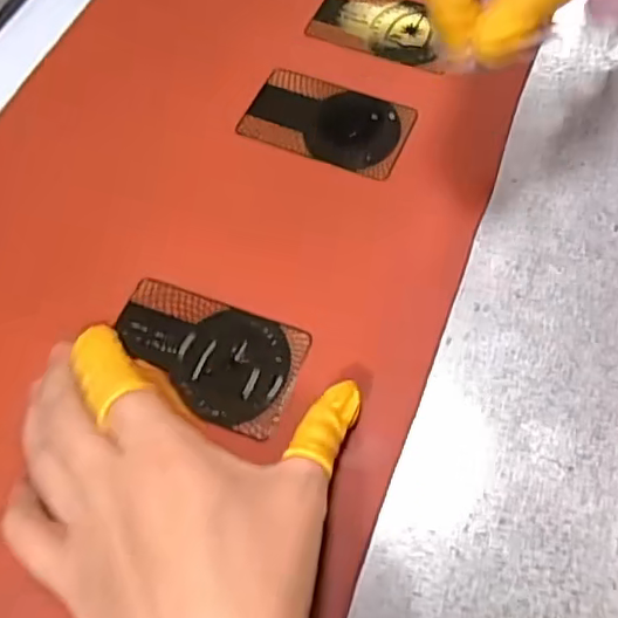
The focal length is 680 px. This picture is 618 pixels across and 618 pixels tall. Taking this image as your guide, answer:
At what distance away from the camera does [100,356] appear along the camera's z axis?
281mm

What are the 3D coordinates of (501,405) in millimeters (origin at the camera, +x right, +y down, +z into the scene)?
(84, 41, 297)

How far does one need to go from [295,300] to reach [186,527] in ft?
0.37

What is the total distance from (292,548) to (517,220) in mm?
183

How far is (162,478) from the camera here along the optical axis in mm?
245

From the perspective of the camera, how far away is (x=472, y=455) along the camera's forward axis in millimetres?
291

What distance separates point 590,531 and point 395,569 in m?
0.08

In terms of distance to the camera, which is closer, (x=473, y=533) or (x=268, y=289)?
(x=473, y=533)

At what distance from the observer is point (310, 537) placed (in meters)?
0.24

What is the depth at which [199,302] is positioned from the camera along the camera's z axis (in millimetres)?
327

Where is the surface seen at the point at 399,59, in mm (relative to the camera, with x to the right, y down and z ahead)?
(51, -140, 365)

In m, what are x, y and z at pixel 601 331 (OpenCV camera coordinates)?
(0.134, 0.011, 0.301)

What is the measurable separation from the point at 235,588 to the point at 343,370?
100 mm

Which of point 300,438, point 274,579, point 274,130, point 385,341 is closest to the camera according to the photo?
point 274,579

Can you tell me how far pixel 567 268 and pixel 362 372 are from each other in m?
0.11

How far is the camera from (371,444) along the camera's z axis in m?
0.29

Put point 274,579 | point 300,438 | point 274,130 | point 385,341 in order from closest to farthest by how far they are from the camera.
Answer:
1. point 274,579
2. point 300,438
3. point 385,341
4. point 274,130

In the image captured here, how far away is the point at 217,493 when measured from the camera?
241mm

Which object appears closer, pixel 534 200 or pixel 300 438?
pixel 300 438

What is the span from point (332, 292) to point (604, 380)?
0.13 metres

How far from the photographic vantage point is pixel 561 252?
0.32 m

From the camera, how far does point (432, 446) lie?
0.29 meters
